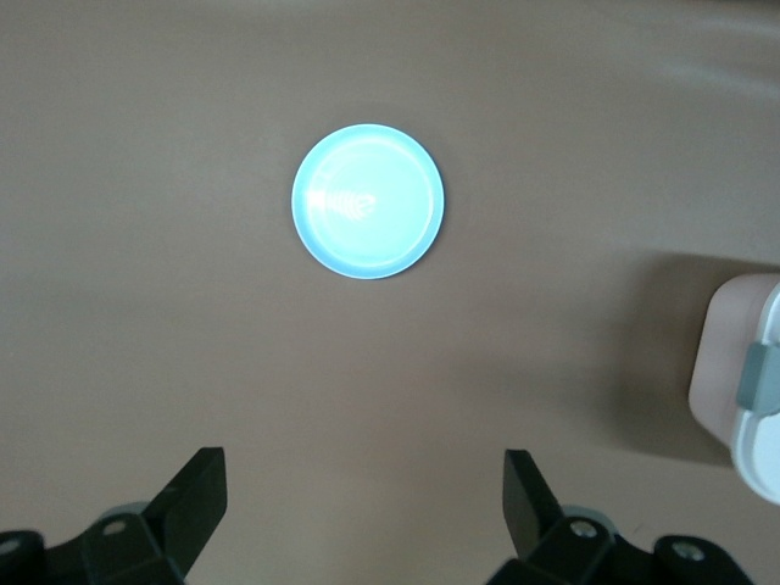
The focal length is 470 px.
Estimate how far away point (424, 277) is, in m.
0.60
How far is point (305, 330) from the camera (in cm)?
61.5
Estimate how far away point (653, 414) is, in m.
0.59
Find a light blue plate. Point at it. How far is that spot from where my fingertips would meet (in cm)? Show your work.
Where the fingertips would meet: at (364, 476), depth ≈ 16.4 cm
Light blue plate: at (367, 188), depth ≈ 58.2 cm
Ahead = object depth - fingertip depth = 58.2 - 16.4 = 41.8 cm
Right of the fingertips ≈ -2.2 cm
Down from the fingertips ≈ -19.7 cm
Distance = sqrt(ahead^2 + right^2 + down^2) = sqrt(41.8^2 + (-2.2)^2 + (-19.7)^2) = 46.3 cm
